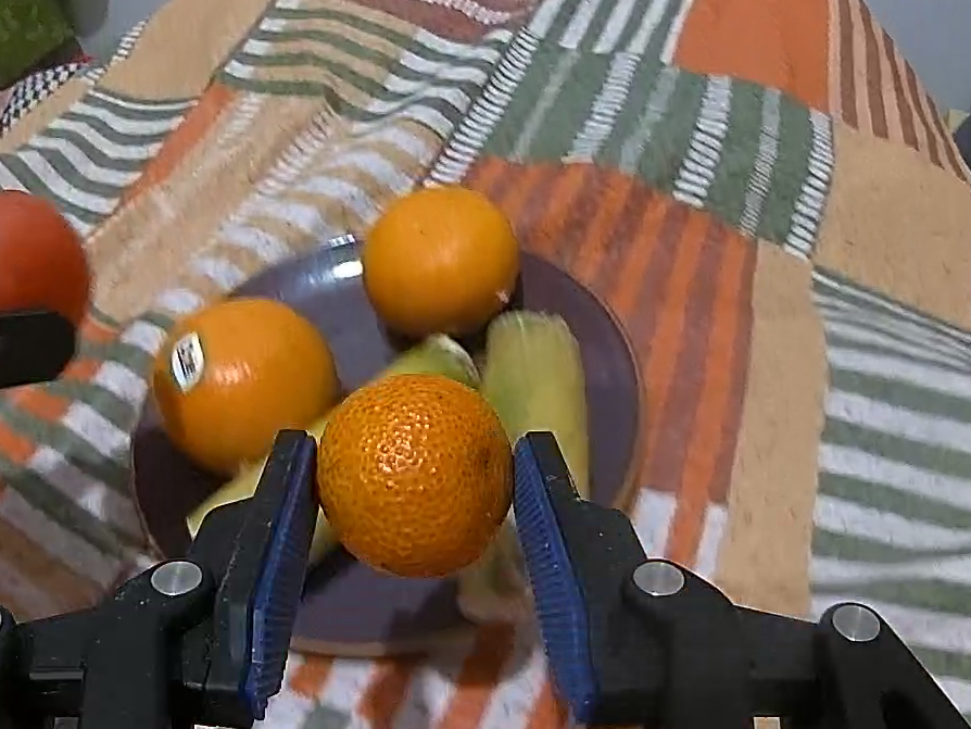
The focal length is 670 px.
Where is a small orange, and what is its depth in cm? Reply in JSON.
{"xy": [414, 479], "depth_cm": 10.4}
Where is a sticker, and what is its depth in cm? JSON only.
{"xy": [185, 361], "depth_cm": 21.5}
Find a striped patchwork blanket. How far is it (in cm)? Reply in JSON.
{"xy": [691, 116], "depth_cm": 35.4}
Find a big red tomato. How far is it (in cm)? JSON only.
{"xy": [3, 253], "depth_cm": 14.0}
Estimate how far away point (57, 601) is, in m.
0.201
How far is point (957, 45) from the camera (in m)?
0.943
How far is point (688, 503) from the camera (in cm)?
20.6
